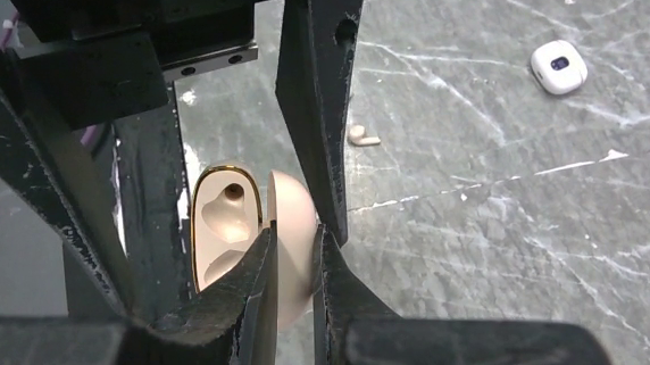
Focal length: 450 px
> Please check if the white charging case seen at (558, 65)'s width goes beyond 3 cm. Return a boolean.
True
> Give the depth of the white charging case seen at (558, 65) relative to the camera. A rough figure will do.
17 in.
